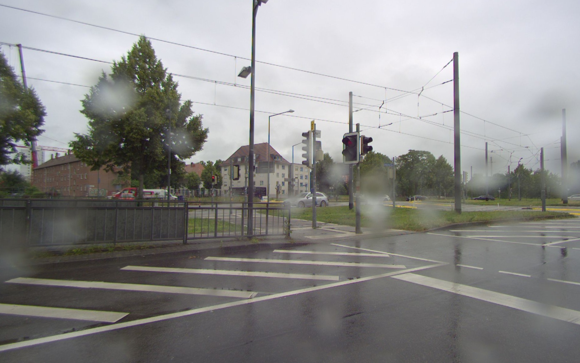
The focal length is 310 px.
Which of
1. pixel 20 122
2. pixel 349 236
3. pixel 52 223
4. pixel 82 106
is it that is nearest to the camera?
pixel 52 223

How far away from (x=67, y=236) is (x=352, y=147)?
7754mm

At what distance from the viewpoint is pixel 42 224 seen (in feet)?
19.8

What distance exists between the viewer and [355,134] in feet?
32.6

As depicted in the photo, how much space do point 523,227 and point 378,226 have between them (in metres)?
5.03

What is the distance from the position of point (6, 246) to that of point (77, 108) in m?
24.8

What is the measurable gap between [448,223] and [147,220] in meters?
10.1

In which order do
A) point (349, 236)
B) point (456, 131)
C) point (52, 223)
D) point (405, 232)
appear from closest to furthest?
point (52, 223) < point (349, 236) < point (405, 232) < point (456, 131)

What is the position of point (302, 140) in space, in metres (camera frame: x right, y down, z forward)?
(0.51, -1.54, 12.40)

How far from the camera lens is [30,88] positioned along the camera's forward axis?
2453 cm

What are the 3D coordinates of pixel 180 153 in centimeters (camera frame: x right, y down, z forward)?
(-1036, -260, 2992)

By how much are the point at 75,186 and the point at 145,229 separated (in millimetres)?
87253

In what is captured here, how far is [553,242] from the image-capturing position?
7961mm

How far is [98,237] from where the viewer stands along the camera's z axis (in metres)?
6.44

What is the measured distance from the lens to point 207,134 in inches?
1166

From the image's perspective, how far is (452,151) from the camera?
1692cm

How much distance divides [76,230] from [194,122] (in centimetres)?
2539

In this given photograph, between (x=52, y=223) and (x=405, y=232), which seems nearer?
(x=52, y=223)

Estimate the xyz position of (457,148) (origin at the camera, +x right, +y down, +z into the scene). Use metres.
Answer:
(9.12, -1.72, 16.85)

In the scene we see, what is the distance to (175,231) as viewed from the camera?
284 inches

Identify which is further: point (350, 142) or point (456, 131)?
point (456, 131)

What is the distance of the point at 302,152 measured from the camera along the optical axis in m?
12.4
